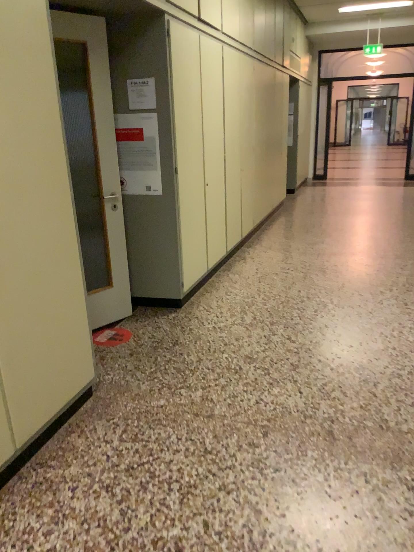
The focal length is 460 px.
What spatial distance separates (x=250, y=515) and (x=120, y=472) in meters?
0.61

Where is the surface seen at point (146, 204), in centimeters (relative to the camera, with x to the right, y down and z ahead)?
(-46, -51, 357)

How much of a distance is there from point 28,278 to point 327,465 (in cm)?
156

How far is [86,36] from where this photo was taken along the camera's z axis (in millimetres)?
2988

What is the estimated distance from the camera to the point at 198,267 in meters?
4.13

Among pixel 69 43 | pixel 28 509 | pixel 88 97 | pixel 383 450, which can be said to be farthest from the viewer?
pixel 88 97

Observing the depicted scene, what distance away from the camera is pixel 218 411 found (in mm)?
2455

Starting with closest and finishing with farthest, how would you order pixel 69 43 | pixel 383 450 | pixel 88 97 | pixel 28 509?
pixel 28 509 < pixel 383 450 < pixel 69 43 < pixel 88 97

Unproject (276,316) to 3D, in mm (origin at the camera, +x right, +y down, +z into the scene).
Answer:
(554, 373, 3621)

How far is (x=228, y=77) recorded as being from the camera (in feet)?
14.9

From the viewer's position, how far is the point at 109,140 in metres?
3.28

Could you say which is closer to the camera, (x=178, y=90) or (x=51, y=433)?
(x=51, y=433)

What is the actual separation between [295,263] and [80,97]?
2679 mm

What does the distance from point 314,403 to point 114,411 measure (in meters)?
1.09

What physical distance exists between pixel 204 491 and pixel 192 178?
2.46 metres

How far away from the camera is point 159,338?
3.31 meters

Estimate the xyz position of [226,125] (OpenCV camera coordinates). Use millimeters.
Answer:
(203, -1449, 4570)

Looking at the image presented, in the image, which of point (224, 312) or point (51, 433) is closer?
point (51, 433)

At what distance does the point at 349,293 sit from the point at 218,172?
167cm

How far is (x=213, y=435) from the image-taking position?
7.44 feet

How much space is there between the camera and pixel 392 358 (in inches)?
115

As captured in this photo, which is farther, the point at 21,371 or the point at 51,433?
the point at 51,433

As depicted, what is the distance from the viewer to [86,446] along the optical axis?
7.21 ft
